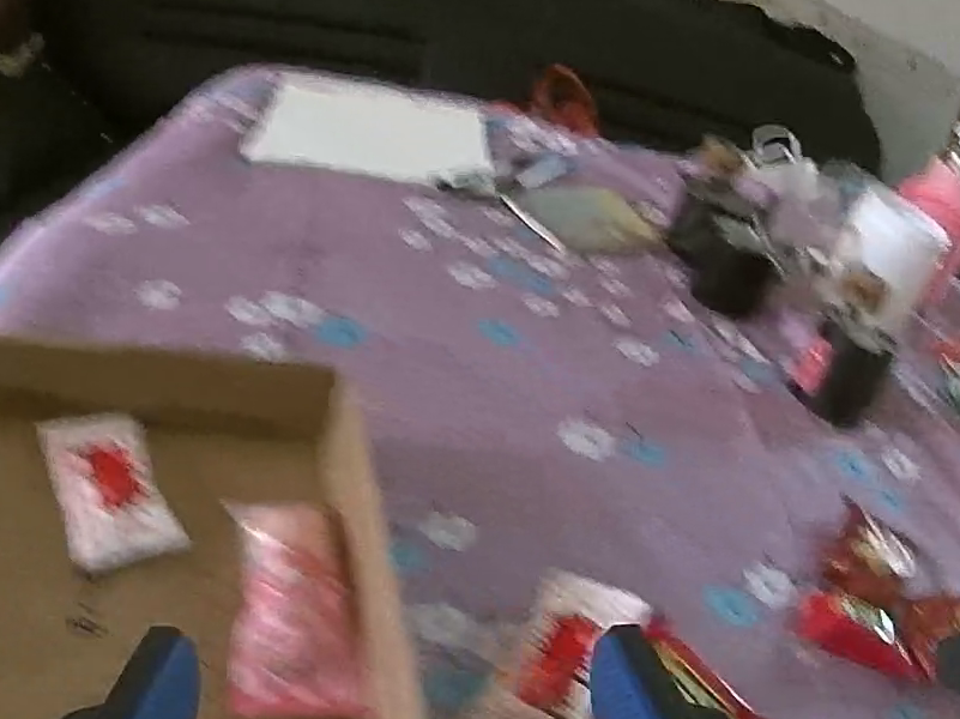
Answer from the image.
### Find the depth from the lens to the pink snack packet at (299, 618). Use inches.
Its depth is about 9.0 inches.

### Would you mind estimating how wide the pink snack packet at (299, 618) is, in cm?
3.8 centimeters or so.

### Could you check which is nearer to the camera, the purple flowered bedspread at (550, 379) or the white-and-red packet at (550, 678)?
That's the white-and-red packet.

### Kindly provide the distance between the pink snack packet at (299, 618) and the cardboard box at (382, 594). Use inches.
About 1.1 inches.

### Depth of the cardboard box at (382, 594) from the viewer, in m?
The cardboard box at (382, 594) sits about 0.223 meters away.

